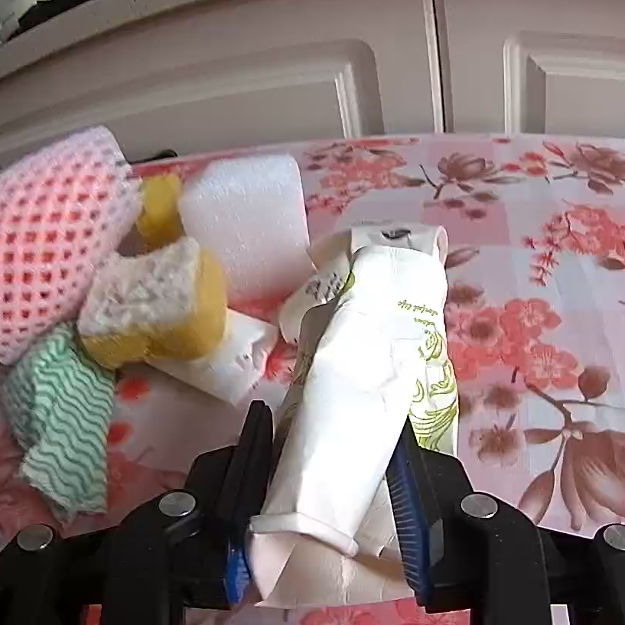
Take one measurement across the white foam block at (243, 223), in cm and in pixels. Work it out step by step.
Physical size ≈ 7.7 cm
Opposite edges: (235, 159), (254, 298)
Size in pixels = √((254 - 235)² + (298 - 159)²) = 140 px
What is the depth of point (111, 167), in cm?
18.4
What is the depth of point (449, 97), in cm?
41.3
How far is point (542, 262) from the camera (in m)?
0.250
